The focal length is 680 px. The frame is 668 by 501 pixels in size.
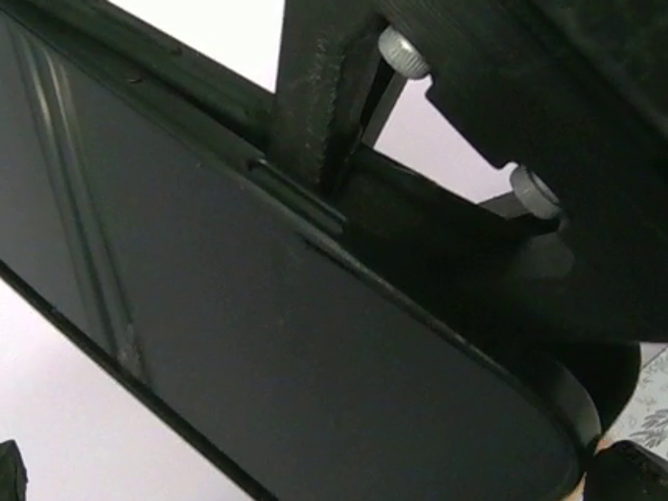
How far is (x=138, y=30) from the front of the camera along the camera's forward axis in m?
0.110

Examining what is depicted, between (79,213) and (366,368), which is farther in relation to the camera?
(79,213)

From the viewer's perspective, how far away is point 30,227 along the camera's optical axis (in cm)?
14.2

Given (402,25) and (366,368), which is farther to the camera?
(366,368)

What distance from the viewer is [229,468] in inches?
5.63

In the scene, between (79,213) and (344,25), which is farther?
(79,213)

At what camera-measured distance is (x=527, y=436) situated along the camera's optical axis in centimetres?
9.1

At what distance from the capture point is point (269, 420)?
0.124m

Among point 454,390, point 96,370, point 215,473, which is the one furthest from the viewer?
point 215,473

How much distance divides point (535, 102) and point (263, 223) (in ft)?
0.153

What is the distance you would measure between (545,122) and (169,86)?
0.064 meters

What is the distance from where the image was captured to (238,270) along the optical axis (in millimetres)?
108

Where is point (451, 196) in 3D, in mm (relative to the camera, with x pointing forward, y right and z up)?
(101, 17, 8)

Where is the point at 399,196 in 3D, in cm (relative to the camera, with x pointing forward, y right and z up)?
(10.1, 1.0, 0.8)

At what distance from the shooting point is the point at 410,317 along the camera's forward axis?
91 millimetres

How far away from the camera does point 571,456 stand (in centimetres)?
9.0

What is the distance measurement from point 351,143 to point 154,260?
0.047 meters

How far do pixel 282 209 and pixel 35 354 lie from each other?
37.5 centimetres

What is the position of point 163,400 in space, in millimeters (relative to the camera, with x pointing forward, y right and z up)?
(145, -37, -32)

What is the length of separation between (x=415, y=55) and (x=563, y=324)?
0.119ft

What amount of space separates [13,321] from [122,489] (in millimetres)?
142

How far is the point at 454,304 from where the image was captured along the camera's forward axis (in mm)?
91

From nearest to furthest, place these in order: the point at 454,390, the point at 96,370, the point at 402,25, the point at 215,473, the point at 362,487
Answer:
the point at 402,25 < the point at 454,390 < the point at 362,487 < the point at 96,370 < the point at 215,473
